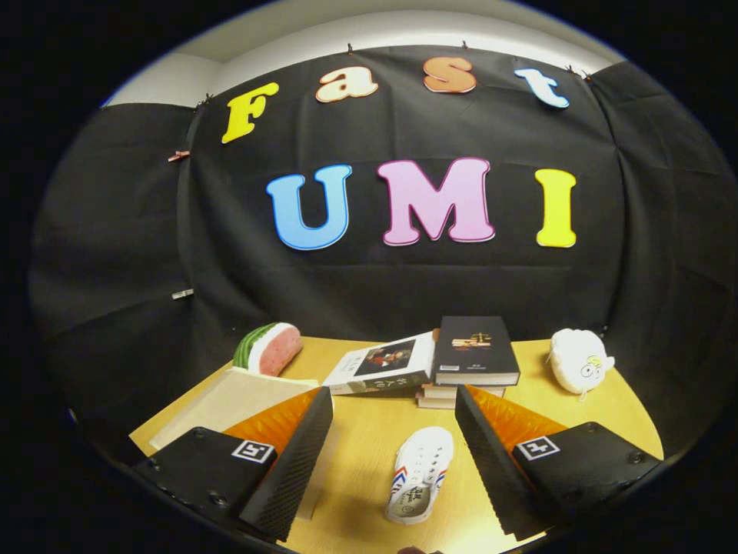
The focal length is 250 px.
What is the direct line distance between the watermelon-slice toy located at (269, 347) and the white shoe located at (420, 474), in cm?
Measured in 3D, the distance from the watermelon-slice toy located at (269, 347) to the white shoe located at (420, 474) is 51.6 centimetres.

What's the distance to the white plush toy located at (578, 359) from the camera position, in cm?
The white plush toy located at (578, 359) appears at a camera distance of 37.3 centimetres.

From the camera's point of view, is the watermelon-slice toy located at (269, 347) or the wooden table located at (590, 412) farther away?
Between the wooden table located at (590, 412) and the watermelon-slice toy located at (269, 347), the object deeper in the scene is the watermelon-slice toy.

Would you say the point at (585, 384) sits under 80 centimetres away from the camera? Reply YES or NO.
YES

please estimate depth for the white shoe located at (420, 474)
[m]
The range from the camera to the white shoe located at (420, 474) is 0.258 metres.

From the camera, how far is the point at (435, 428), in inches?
The z-distance from the camera to the point at (435, 428) is 13.9 inches.

